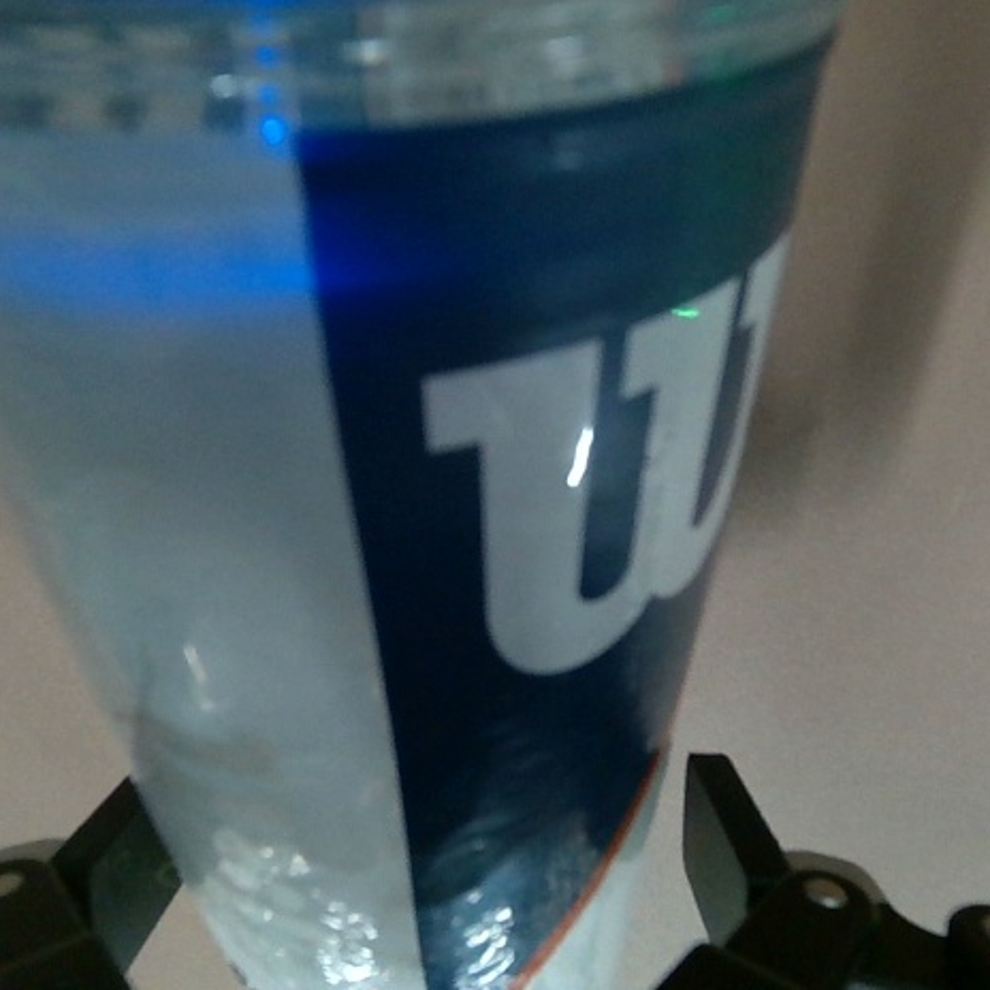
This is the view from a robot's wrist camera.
<question>I need to point straight at the tube at (444, 391). How much left/right, how much up/down, in millimetres? Format: JSON Use signs: + is right and down.</question>
<answer>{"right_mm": 4, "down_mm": -79}</answer>
